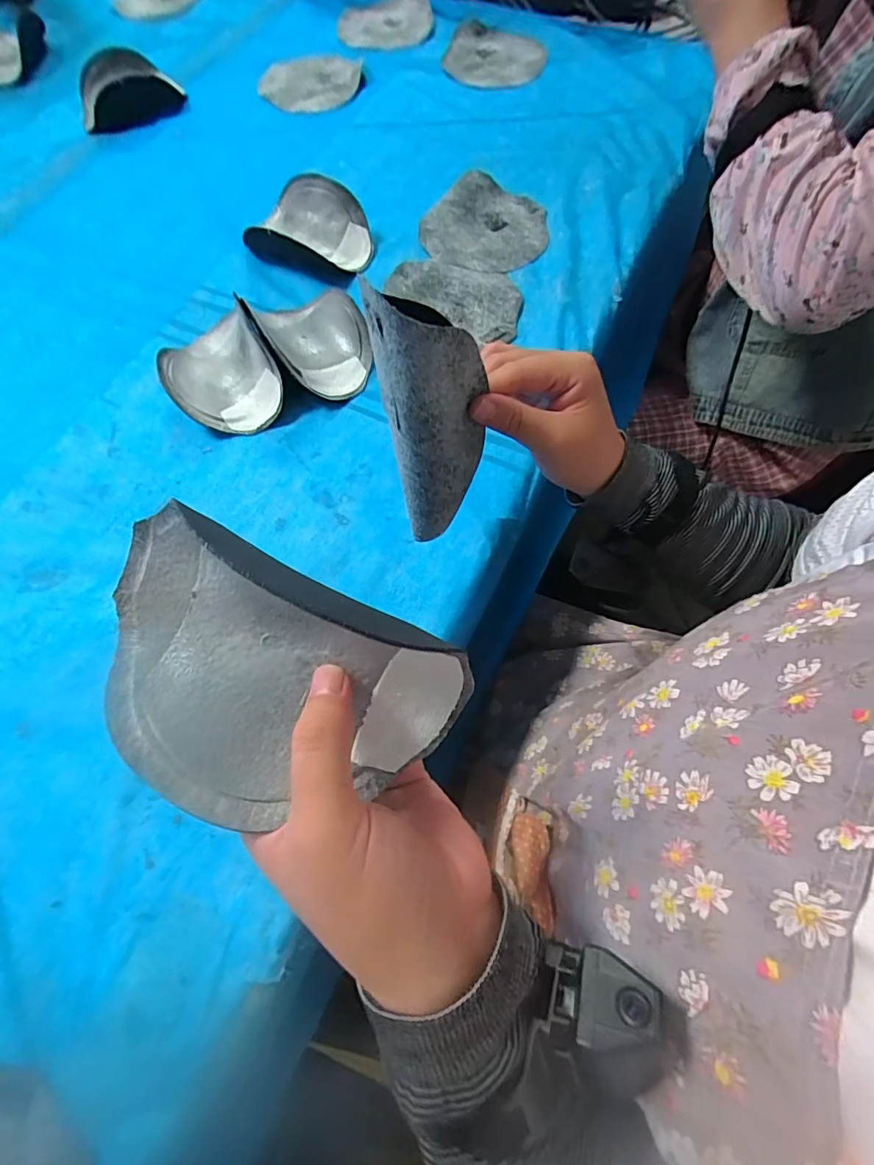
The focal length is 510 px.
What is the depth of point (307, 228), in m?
0.517
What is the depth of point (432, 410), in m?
0.265
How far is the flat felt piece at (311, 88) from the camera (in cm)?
67.9
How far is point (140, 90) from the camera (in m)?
0.617
